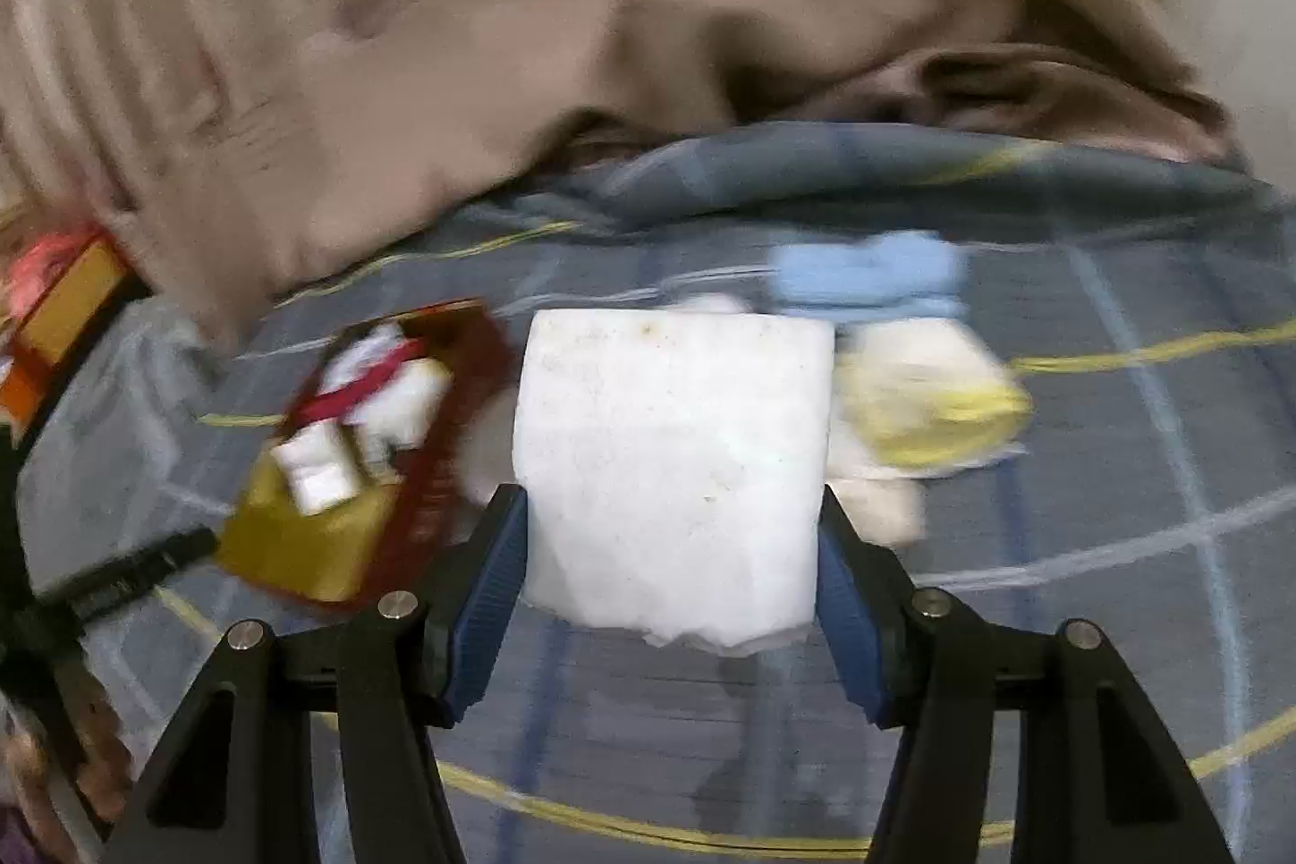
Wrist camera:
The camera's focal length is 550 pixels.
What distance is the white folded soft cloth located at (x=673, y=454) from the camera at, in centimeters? 11.2
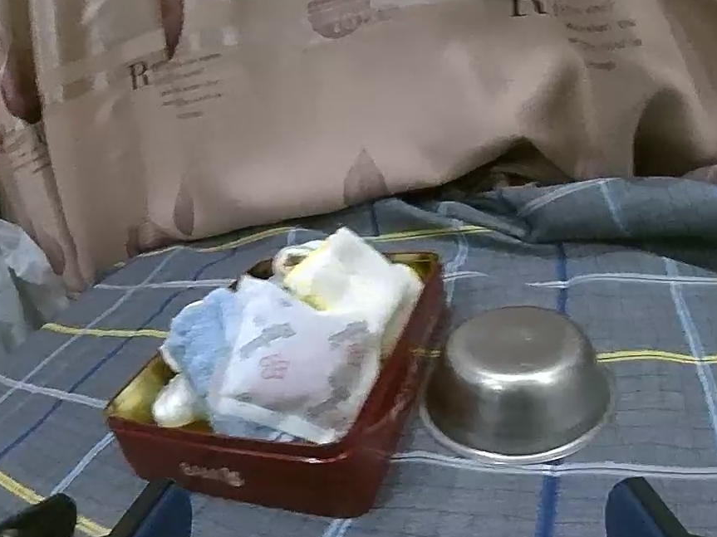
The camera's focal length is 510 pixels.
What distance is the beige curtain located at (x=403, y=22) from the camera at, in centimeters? 49.0
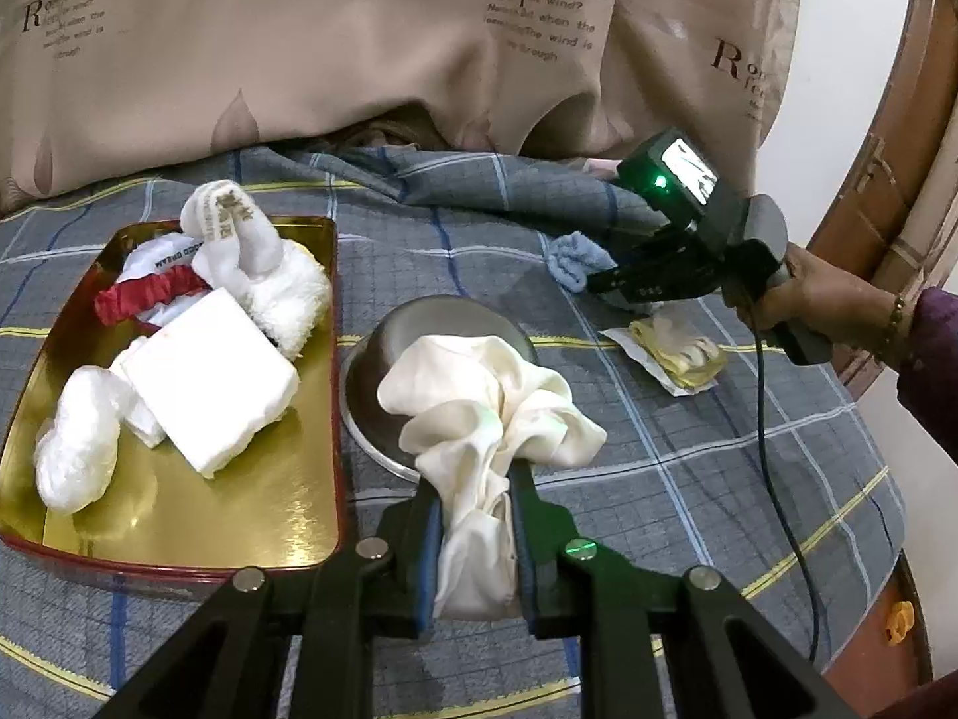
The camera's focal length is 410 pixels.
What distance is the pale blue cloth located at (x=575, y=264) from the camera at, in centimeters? 35.0
